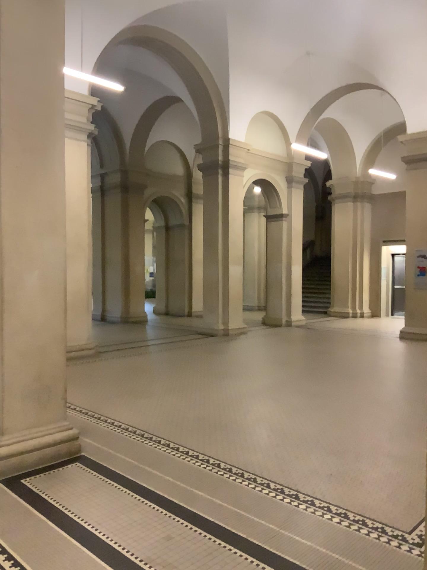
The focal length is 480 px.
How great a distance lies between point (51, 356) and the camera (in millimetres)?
3965

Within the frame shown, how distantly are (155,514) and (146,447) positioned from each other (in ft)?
3.78

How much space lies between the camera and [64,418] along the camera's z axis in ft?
13.7

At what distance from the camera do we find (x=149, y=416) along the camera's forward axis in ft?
16.0

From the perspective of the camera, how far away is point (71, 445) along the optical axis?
4.00 metres

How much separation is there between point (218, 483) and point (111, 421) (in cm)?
166

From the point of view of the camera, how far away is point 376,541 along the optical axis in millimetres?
2734

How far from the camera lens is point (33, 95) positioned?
3820 millimetres

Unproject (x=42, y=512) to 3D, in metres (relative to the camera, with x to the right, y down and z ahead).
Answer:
(-1.10, 1.51, 3.08)

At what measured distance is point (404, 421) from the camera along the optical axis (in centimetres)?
480

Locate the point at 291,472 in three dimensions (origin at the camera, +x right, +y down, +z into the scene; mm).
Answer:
(610, 1495, 3682)

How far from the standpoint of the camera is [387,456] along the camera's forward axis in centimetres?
398

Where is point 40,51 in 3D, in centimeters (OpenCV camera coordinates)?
(-140, -184, 386)

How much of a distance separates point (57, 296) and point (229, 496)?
2.08 m

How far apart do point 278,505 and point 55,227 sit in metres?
2.72

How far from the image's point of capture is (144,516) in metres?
3.01

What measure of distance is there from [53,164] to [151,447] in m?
2.55
